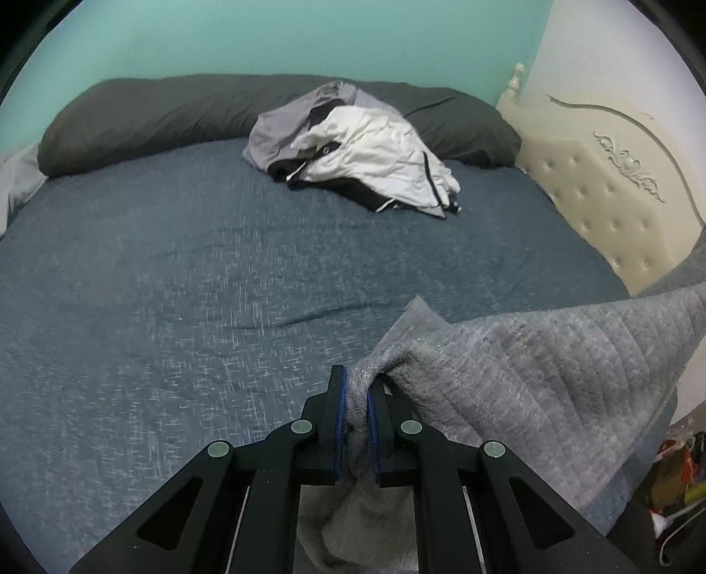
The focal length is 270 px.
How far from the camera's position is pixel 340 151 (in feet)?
1.62

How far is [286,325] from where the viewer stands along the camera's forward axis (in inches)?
12.36

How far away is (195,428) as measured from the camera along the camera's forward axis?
0.671 feet

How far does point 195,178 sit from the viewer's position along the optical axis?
0.46 metres

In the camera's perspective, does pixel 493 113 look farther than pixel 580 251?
Yes

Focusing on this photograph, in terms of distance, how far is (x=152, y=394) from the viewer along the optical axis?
208 millimetres

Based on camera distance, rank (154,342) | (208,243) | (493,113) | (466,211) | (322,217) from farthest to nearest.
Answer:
1. (493,113)
2. (466,211)
3. (322,217)
4. (208,243)
5. (154,342)

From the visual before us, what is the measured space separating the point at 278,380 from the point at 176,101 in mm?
728

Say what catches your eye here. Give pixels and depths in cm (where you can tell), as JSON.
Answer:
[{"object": "grey garment", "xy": [530, 367]}, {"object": "dark pillow", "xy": [146, 119]}, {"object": "bed", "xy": [177, 265], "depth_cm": 32.0}]

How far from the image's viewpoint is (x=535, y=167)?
3.040 feet

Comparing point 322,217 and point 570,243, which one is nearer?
point 322,217

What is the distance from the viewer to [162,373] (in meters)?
0.23

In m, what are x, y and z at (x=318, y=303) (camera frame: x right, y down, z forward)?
(-0.052, 0.005, 0.346)

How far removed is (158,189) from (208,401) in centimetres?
45.7

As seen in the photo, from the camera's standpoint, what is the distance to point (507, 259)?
0.55m

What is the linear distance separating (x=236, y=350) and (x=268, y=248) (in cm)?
17.5

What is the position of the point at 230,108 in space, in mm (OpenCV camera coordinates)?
(-330, -485, 517)

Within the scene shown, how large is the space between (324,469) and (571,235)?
109.8 cm
